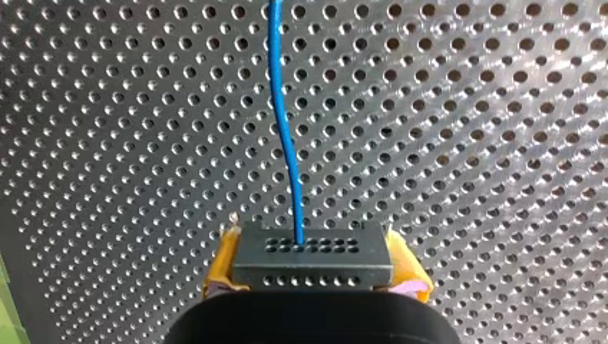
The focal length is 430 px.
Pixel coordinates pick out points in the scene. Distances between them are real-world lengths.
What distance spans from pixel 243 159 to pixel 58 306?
0.917ft

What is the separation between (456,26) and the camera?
0.872 feet

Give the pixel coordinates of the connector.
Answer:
[313,252]

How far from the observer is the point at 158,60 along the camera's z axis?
0.31 meters

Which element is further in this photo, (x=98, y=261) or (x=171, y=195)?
(x=98, y=261)

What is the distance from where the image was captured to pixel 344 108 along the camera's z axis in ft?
0.99

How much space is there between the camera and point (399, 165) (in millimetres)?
314

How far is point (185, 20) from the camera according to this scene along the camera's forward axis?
0.29m

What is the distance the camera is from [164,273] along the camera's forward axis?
15.83 inches

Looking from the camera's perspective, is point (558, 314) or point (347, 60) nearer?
point (347, 60)

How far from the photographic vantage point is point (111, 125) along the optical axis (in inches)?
13.34

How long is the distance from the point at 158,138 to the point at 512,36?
257mm

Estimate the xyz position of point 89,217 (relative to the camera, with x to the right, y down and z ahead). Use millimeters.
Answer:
(-192, 29, 386)

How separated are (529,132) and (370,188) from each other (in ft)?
0.37

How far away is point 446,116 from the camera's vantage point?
0.29m

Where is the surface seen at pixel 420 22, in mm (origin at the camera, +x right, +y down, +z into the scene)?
(71, -100, 268)

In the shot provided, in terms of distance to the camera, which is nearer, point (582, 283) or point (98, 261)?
point (582, 283)

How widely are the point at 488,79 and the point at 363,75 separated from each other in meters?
0.08
